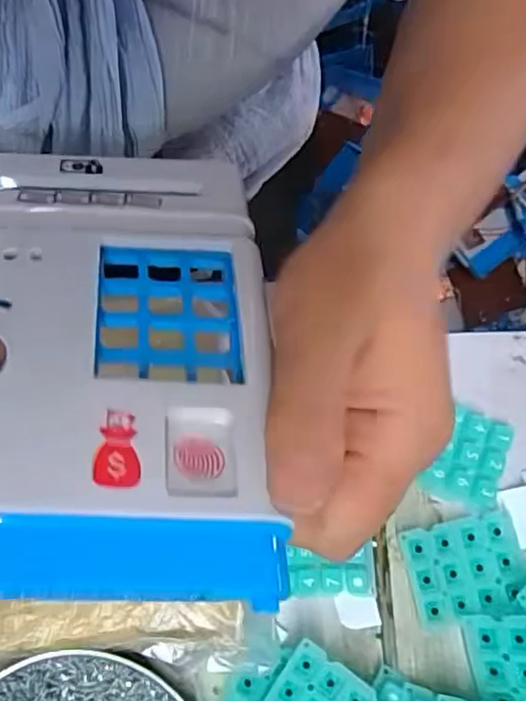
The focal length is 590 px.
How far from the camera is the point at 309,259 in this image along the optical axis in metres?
0.201

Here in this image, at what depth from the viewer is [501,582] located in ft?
1.052

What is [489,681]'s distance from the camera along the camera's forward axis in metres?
0.305

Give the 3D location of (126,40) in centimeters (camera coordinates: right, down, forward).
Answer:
(-5.5, -11.7, 21.6)

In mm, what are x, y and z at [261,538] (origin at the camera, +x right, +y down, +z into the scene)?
(-3, 52, 167)

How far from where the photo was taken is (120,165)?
0.220 m

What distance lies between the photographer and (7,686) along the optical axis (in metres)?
0.267

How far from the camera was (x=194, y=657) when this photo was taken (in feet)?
0.901

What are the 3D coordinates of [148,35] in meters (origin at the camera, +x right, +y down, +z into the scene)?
(-0.046, -0.119, 0.217)

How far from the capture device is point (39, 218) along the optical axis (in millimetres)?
197

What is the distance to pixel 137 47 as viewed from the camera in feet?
0.722

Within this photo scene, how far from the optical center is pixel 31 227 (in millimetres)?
193
